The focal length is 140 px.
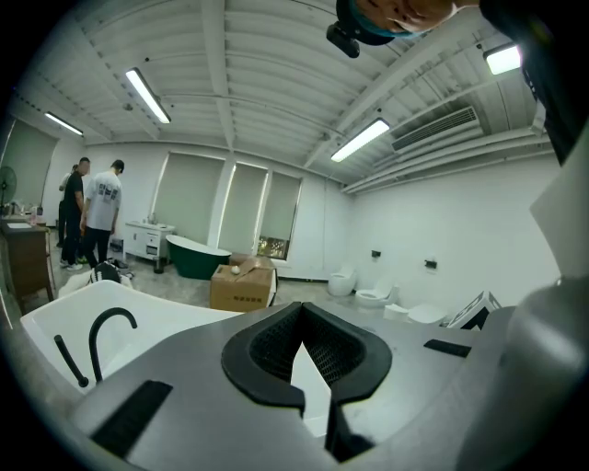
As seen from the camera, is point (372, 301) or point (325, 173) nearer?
point (372, 301)

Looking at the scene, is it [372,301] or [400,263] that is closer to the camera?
[372,301]

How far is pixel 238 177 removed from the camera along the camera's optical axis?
111.13 inches

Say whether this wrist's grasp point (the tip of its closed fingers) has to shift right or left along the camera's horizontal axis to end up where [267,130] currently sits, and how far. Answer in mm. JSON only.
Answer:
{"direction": "left", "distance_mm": 540}

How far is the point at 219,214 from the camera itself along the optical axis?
2693mm

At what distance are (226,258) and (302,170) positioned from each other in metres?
2.539

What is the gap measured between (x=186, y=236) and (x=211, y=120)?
2344mm

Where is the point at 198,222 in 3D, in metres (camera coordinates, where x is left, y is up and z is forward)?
(2.116, 0.282, 2.598)

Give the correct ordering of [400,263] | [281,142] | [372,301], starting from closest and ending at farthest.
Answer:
[372,301], [400,263], [281,142]

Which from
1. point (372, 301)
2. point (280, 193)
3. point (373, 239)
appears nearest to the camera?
point (372, 301)

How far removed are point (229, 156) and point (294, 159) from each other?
1.447 meters

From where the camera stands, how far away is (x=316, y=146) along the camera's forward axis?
2.302 metres

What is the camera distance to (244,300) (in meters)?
1.528

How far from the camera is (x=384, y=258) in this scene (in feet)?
7.761

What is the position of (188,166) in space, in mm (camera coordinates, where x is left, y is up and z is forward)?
(2458, 1541, 2470)

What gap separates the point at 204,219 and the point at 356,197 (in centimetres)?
367.2

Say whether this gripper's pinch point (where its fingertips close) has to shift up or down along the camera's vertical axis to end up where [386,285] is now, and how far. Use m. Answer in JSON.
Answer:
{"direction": "down", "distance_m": 0.726}

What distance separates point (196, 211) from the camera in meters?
2.577

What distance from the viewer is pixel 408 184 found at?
6.785ft

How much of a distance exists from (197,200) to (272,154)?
6.214 ft

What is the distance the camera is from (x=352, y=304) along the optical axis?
2320 millimetres

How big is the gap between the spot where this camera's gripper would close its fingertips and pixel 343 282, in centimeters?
281.3

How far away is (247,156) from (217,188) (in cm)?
96.5

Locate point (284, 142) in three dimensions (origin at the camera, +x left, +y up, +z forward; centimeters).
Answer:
(24.6, 179.4, 237.7)

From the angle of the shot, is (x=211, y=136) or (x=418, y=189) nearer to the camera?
(x=418, y=189)

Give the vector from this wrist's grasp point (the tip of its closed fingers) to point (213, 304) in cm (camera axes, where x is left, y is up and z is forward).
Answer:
(101.1, -76.4, 129.7)

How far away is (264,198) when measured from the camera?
2.950 m
